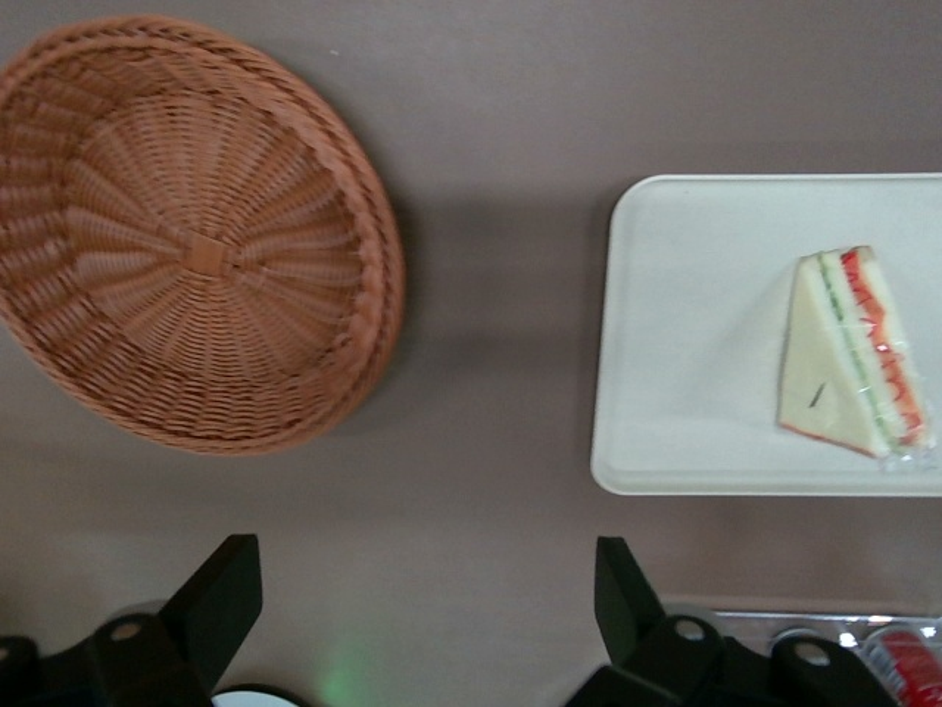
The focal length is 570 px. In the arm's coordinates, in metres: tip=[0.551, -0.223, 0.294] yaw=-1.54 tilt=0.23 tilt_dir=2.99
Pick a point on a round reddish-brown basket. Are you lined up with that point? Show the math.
Round reddish-brown basket: at (200, 251)
Where the gripper would land: (471, 283)
Offset right in the picture ~ -0.196 m
Offset up in the picture ~ 0.028 m
Picture right, in the arm's axes = (cos(yaw), sin(yaw)) = (cos(-1.54), sin(-1.54)) = (0.031, -1.000)
Picture up, in the arm's axes = (-sin(yaw), cos(yaw)) = (1.000, 0.031)
Move = offset right * picture right + offset up * picture up = -0.196 * (0.031, -1.000) + 0.028 * (1.000, 0.031) = (0.022, 0.197) m
Target = tip + move = (0.551, -0.223) + (0.022, 0.197) = (0.573, -0.026) m
Length of the move = sqrt(0.022**2 + 0.197**2) = 0.198 m
Lined up (within 0.02 m)? 0.198 >= 0.02, so no
